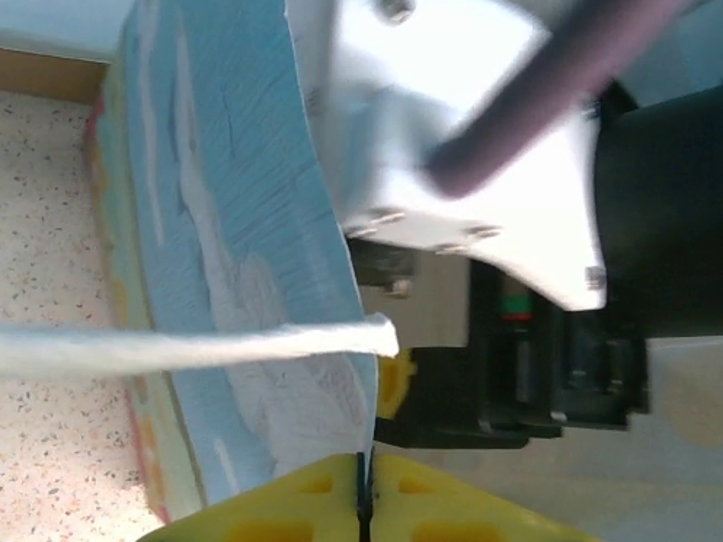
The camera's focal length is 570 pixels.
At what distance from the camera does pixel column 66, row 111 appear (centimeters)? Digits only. 32.2
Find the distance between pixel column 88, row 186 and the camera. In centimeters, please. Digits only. 31.9
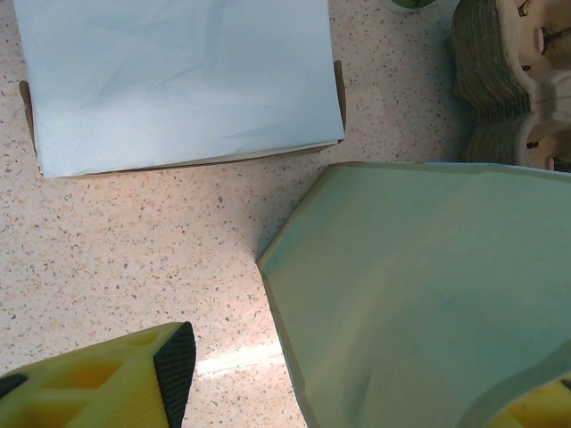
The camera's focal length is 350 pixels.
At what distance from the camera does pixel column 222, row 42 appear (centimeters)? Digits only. 23.3
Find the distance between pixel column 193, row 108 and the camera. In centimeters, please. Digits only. 23.2
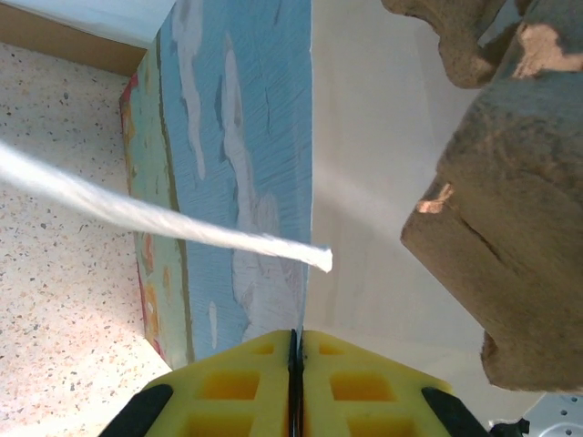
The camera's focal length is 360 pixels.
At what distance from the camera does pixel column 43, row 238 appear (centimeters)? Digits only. 26.4
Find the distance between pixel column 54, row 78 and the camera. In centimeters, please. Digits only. 27.8
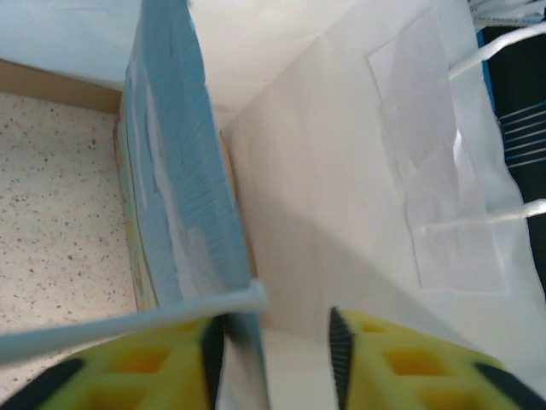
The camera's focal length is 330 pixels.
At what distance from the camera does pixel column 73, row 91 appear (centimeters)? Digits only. 27.0
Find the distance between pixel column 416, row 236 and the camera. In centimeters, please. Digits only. 17.4
